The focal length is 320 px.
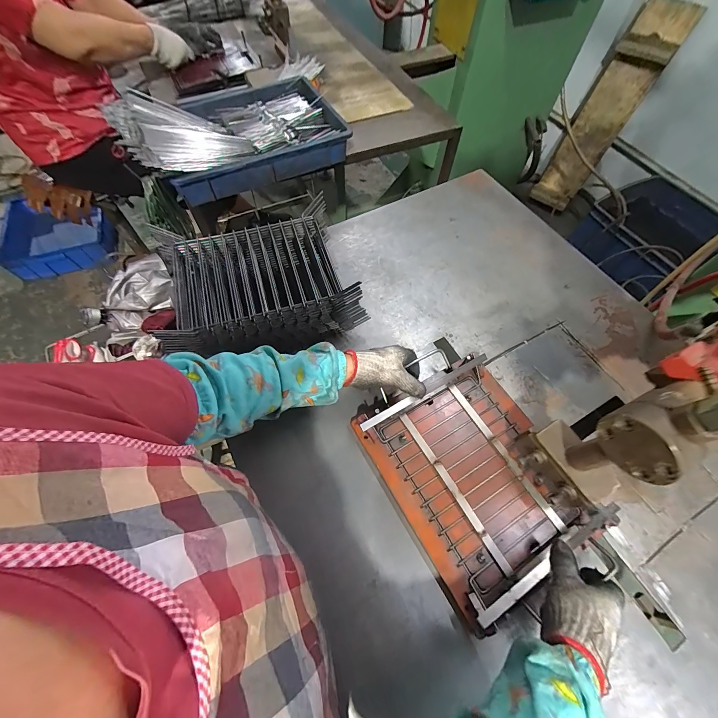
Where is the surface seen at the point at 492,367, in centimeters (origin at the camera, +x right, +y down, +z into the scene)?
(23.7, 1.6, 56.8)

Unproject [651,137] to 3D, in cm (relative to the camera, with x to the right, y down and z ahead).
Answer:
(152.6, -115.5, 167.4)

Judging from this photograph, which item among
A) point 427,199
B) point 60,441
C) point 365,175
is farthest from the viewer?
point 365,175

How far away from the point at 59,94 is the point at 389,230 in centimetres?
101.3

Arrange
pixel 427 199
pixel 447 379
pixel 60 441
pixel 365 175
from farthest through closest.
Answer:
pixel 365 175 → pixel 427 199 → pixel 447 379 → pixel 60 441

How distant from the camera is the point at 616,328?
606 millimetres

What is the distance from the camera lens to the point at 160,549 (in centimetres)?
19.4

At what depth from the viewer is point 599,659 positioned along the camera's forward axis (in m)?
0.293

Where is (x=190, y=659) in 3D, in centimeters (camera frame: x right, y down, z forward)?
(-9.2, 16.4, 17.5)

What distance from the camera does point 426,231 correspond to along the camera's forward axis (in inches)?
27.95

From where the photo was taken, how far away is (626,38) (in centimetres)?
151.4

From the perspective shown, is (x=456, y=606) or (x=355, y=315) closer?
(x=456, y=606)

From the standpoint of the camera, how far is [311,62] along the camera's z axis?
96.3 cm

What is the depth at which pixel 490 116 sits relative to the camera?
1514 mm

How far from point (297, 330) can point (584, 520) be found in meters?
0.500

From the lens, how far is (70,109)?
3.009ft

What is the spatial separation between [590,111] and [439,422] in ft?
7.277

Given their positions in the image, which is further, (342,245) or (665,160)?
(665,160)

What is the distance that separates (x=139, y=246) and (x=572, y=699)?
185.4cm

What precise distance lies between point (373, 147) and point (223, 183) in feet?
1.408

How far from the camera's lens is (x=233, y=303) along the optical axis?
67.7cm

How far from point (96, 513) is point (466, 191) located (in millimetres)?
871

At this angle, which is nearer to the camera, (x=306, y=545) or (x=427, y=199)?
(x=306, y=545)
